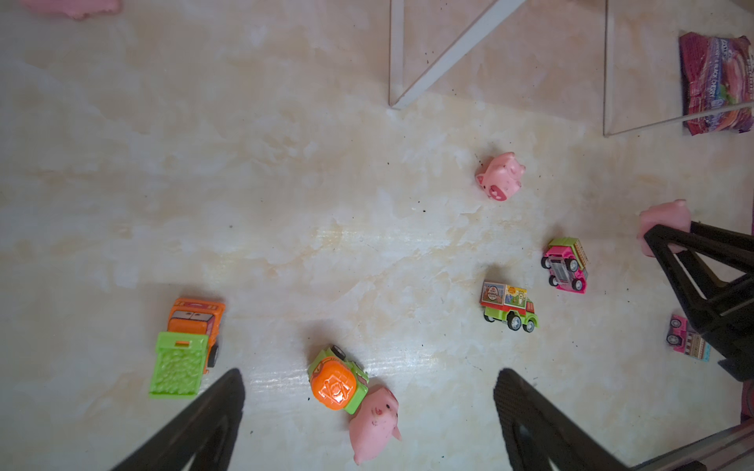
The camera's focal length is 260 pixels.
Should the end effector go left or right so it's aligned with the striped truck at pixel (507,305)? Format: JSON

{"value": "right"}

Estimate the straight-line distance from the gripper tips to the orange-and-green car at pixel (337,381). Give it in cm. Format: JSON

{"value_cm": 10.0}

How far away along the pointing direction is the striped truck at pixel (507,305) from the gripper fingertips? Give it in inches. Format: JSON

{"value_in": 4.8}

